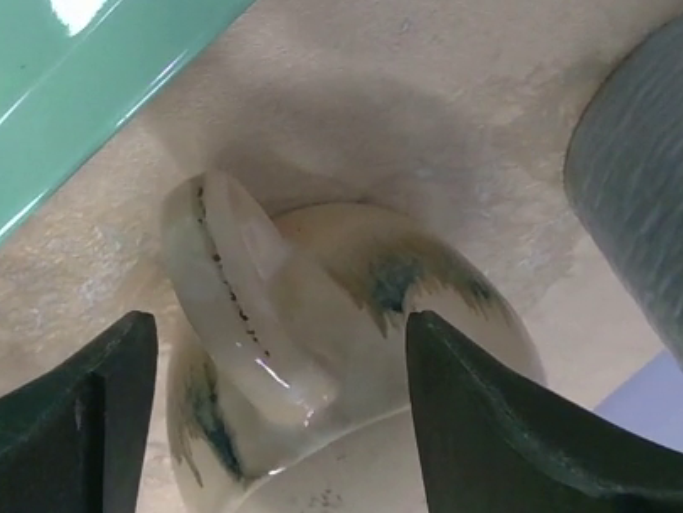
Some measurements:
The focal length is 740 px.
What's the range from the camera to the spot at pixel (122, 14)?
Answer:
It's roughly 141 mm from the lens.
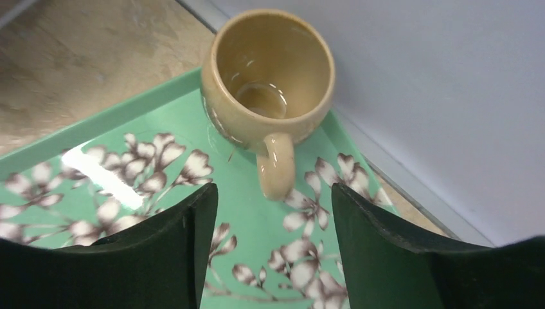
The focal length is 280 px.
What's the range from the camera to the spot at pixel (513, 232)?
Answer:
It's roughly 273 mm from the lens.
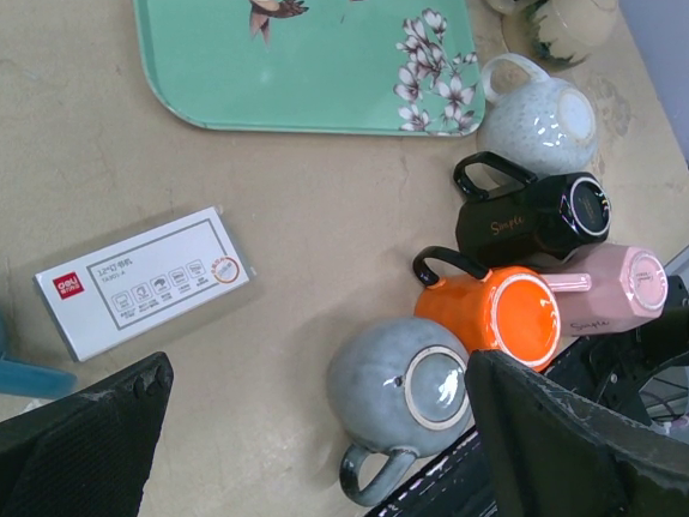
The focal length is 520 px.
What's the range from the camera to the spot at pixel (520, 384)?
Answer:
It's roughly 119 mm from the lens.
